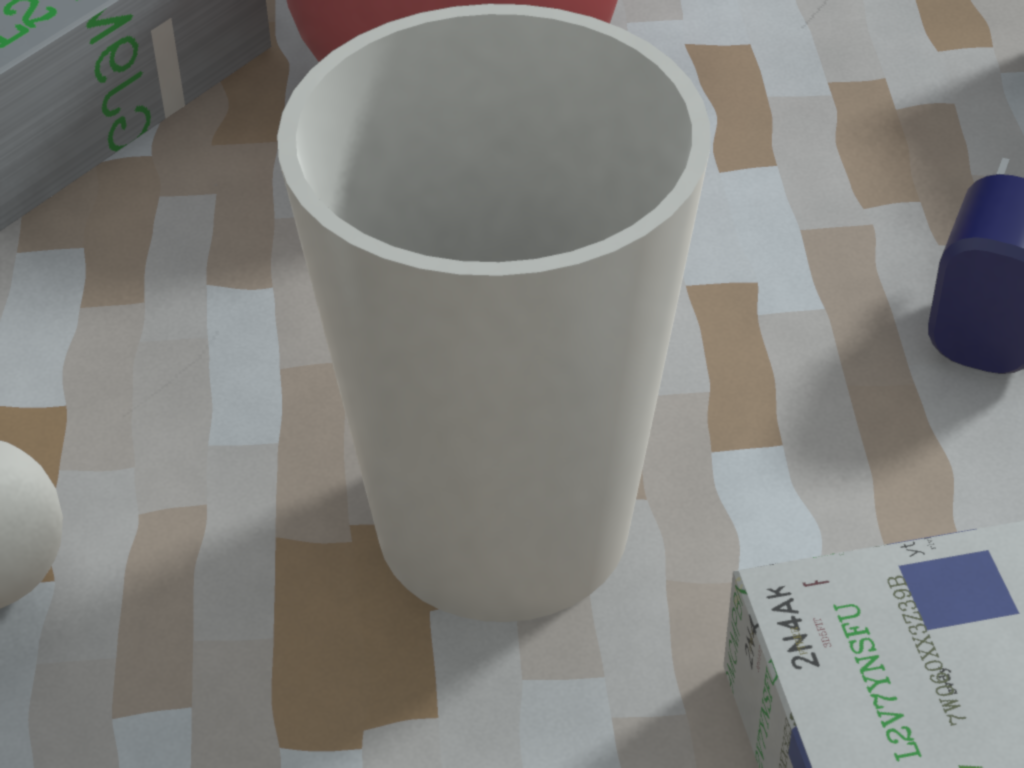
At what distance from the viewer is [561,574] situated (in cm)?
38.1

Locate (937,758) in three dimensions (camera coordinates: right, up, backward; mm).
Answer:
(69, -60, -331)

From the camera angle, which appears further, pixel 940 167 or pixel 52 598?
pixel 940 167

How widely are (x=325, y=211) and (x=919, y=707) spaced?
0.127 meters

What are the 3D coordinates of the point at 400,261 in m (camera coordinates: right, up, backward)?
(-0.017, 0.019, -0.314)

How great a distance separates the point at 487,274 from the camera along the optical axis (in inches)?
12.27

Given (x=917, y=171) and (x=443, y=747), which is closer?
(x=443, y=747)

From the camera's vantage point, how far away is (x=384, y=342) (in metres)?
0.332

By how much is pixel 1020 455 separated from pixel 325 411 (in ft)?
0.469

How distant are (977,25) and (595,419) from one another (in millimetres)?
225

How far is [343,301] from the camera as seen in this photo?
13.09 inches

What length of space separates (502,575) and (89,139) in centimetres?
16.8

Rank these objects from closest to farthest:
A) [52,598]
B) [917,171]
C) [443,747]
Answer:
1. [443,747]
2. [52,598]
3. [917,171]

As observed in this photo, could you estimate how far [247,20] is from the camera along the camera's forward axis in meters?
0.505

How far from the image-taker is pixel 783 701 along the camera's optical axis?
34.0cm

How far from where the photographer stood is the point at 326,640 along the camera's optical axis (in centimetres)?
38.6

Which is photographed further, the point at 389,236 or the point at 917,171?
the point at 917,171

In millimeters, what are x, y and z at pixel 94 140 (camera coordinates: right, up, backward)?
(-98, 57, -480)

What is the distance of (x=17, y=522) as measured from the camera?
1.226ft

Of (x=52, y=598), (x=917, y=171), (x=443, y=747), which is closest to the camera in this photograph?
(x=443, y=747)

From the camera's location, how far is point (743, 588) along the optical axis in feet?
1.171

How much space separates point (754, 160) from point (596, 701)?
16.1 centimetres
